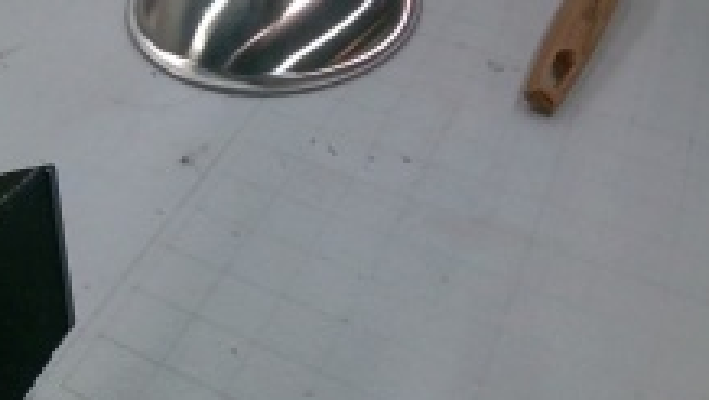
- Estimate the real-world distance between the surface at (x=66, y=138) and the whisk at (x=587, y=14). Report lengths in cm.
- 23.4 cm
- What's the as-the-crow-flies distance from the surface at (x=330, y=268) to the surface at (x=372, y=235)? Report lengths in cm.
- 2.1 cm
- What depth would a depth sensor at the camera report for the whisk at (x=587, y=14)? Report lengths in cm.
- 31.7 cm
